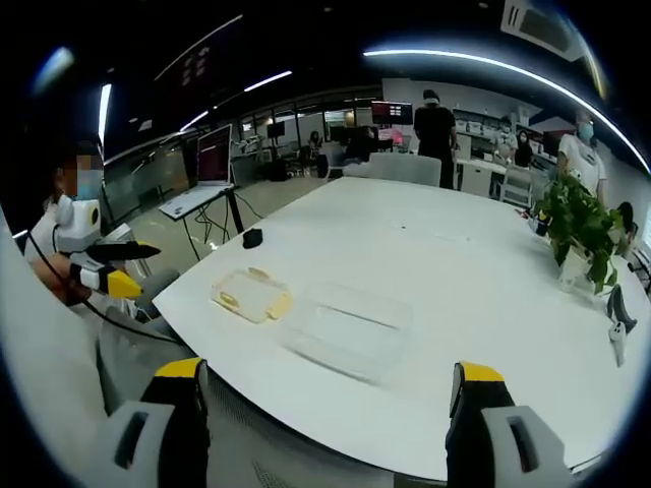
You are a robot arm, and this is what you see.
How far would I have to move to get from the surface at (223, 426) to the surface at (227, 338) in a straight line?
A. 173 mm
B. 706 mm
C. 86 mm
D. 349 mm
A.
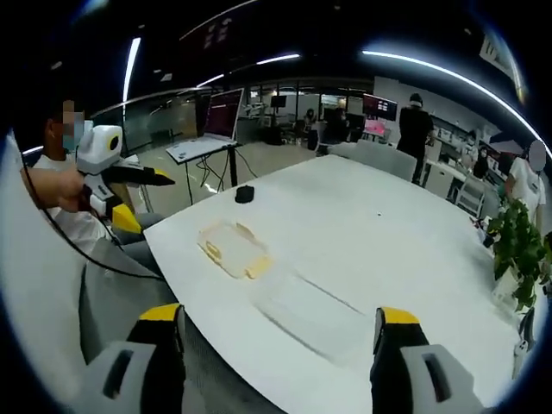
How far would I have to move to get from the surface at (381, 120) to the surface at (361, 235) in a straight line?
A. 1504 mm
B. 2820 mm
B.
